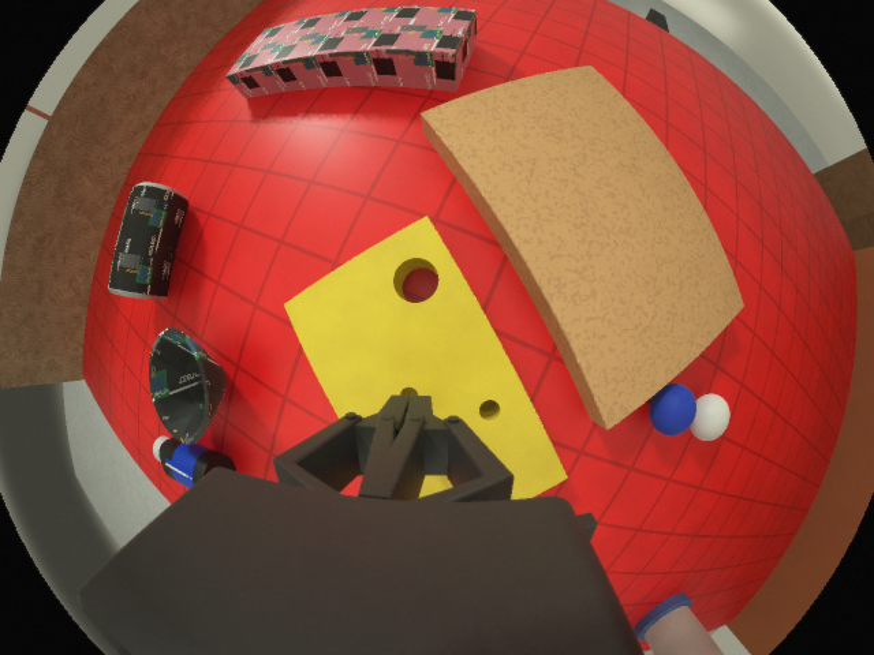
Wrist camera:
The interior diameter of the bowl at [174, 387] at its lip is 0.084 m.
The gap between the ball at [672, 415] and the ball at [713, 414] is 0.012 m.
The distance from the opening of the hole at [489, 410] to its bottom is 0.020 m.
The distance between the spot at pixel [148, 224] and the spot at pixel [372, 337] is 0.248 m.
